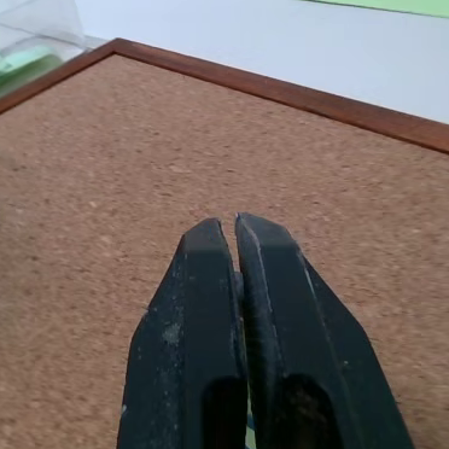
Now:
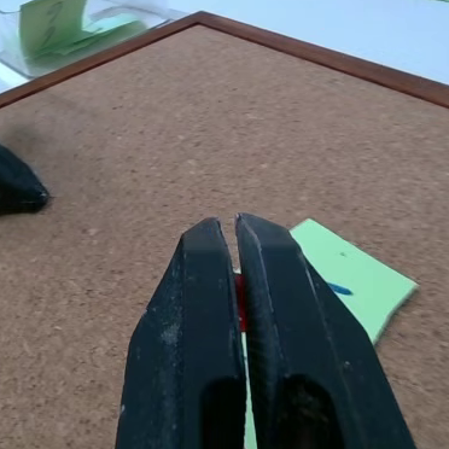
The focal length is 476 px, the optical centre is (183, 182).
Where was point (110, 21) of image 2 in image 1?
[21, 56]
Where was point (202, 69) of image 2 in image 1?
[119, 110]
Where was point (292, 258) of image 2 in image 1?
on the gripper
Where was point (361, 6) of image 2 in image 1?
[292, 19]
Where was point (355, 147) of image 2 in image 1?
[301, 202]
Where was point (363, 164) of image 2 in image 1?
[313, 225]
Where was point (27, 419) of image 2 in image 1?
out of view
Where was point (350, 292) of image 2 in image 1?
hidden
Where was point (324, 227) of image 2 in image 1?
hidden
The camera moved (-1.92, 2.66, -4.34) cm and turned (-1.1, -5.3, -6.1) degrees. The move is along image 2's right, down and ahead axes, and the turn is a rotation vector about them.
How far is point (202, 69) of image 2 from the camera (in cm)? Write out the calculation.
Same point in image 1: (119, 110)
Lens distortion: small
With the camera's turn undone = (119, 110) rotated by (1.1, 5.3, 6.1) degrees = (172, 97)
Parallax in x = 172 - 202 = -30 px
Pixels from centre = 172 - 183 = -11 px
Depth = (focal length * move right - pixels from centre * move ahead) / parallax = (476 * (-1.92) - (-11) * (-4.34)) / (-30) = (-913.92 - 47.74) / (-30) = -961.66 / (-30) = 32.1 cm
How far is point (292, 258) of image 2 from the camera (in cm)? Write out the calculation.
Same point in image 1: it moves with the camera, so can't triangulate
Depth by eye ≈ 7.8 cm
